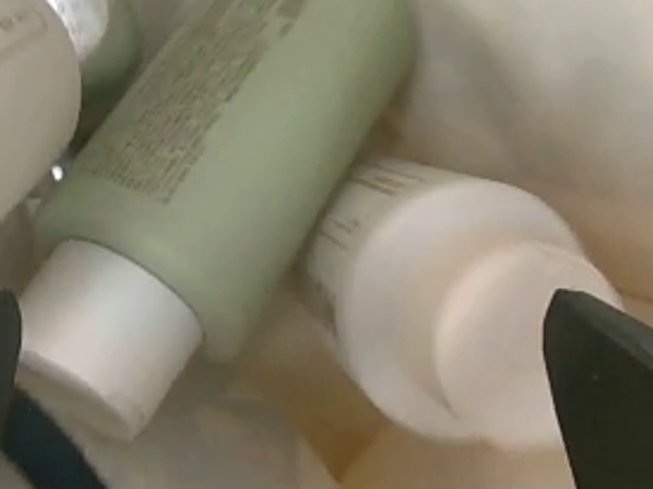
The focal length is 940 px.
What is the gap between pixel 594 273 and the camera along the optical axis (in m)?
0.23

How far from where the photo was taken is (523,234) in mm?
235

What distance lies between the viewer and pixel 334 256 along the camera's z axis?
260mm

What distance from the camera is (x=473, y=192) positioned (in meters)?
0.24

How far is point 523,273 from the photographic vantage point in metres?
0.23

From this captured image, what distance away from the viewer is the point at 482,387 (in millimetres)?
225

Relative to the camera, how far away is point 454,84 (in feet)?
0.90

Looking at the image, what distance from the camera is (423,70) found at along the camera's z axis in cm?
28.1

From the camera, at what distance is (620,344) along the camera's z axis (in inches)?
4.68
